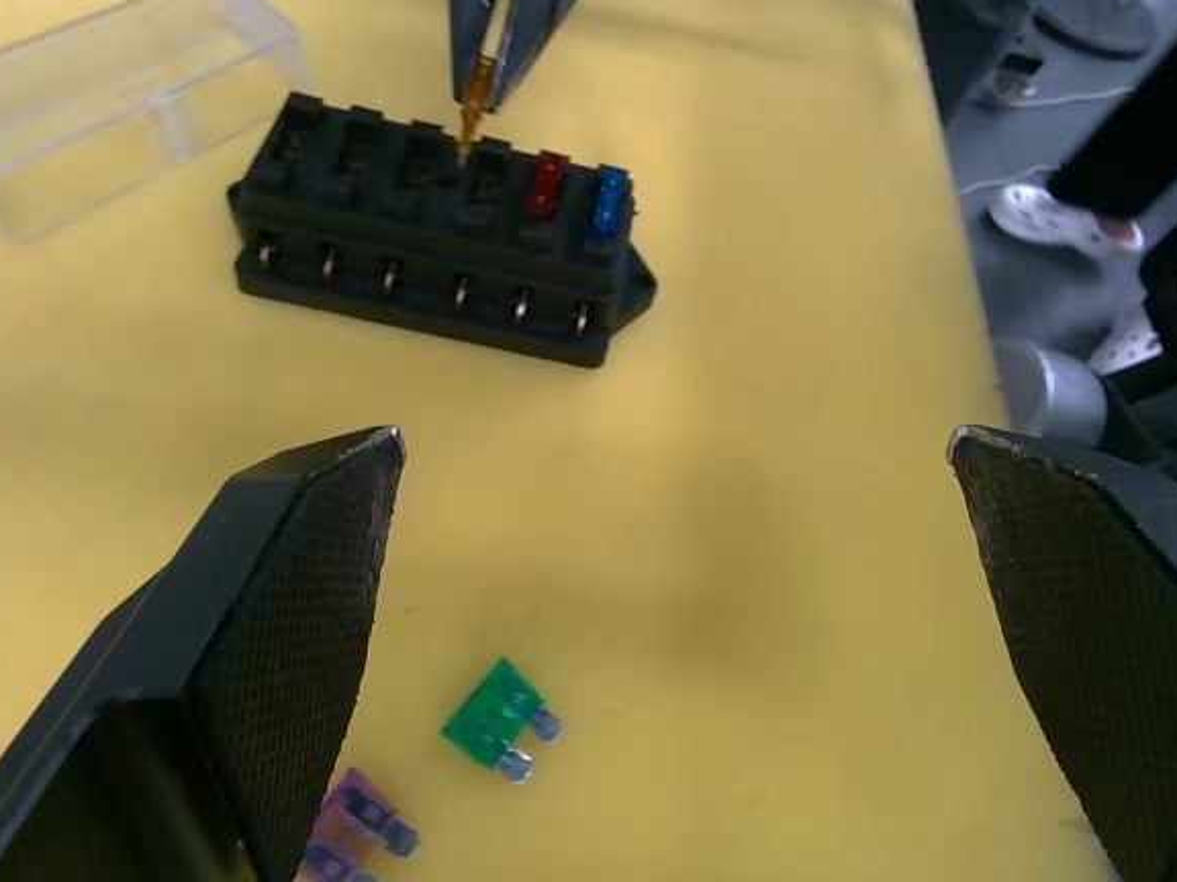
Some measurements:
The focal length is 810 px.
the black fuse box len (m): 0.10
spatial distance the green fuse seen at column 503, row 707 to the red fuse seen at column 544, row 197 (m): 0.11
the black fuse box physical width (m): 0.04
